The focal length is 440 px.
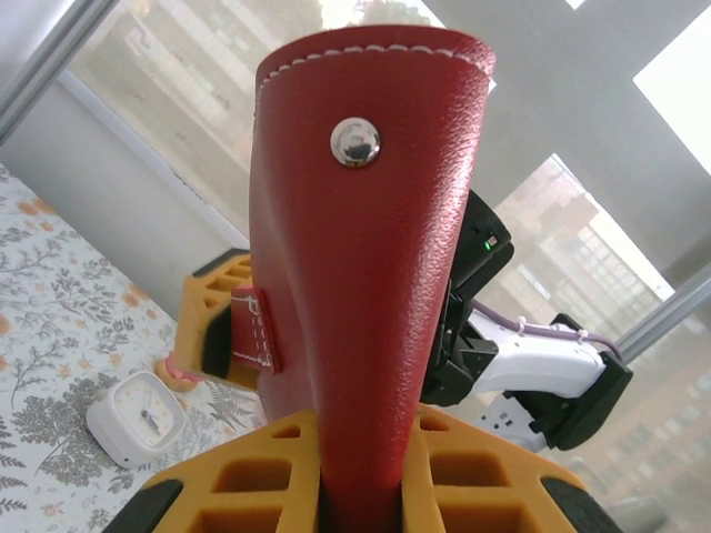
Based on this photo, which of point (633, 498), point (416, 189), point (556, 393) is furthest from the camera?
point (633, 498)

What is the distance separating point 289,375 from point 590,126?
0.818 meters

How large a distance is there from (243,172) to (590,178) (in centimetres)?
62.1

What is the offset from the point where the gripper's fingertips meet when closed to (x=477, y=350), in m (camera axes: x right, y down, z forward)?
(0.090, 0.026, 0.223)

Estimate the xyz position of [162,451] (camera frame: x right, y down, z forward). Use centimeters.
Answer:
(-20.2, 19.8, 46.5)

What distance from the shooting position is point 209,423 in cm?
60.9

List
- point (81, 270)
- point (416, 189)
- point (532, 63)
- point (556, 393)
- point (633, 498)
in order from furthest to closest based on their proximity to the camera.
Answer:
point (633, 498) → point (532, 63) → point (81, 270) → point (556, 393) → point (416, 189)

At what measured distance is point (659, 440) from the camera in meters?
0.869

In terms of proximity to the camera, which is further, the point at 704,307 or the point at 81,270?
the point at 704,307

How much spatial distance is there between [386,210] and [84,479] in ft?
1.616

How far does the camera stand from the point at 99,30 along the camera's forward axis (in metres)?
0.730

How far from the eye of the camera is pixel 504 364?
1.157 ft

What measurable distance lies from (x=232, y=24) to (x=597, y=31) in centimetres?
60.3

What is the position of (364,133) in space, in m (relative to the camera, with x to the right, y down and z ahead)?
(0.002, -0.017, 0.056)

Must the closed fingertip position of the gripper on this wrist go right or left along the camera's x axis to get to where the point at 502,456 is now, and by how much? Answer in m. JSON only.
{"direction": "right", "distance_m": 0.022}

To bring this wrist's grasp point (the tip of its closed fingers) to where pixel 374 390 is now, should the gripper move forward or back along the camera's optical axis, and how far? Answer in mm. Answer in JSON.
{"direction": "back", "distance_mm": 35}

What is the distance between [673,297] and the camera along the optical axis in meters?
0.811

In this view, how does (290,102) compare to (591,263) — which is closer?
(290,102)

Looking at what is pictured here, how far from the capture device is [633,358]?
0.827m

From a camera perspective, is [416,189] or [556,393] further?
[556,393]

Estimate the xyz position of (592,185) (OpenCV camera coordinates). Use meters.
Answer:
(0.432, -0.144, 0.776)

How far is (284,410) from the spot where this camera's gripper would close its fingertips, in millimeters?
28

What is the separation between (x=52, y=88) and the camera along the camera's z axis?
745mm

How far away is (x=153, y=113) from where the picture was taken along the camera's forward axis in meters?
0.770

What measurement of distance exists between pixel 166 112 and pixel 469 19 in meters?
0.542

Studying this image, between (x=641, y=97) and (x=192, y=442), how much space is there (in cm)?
88.2

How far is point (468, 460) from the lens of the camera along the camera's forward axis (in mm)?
71
